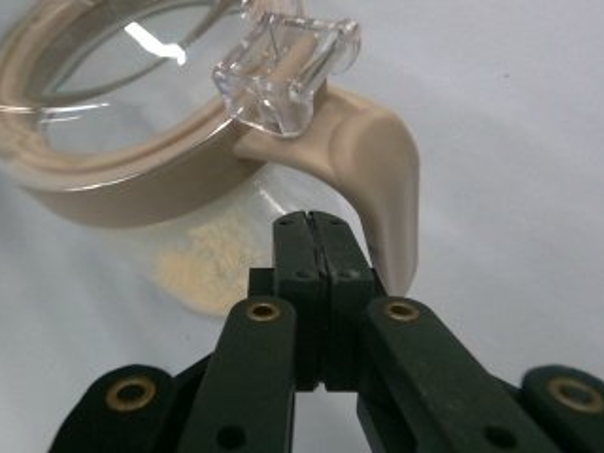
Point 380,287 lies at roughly 8 centimeters from the camera.
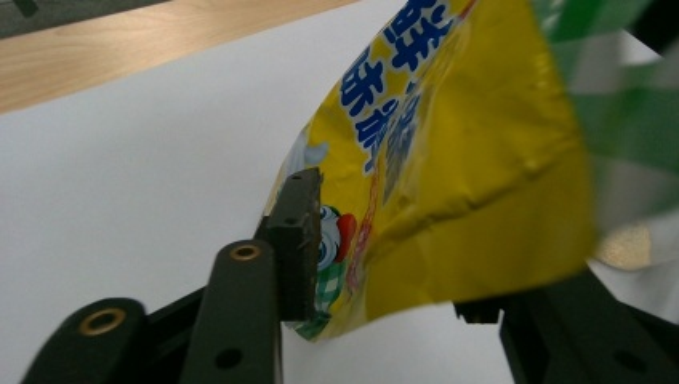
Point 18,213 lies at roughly 19 centimeters from the camera.
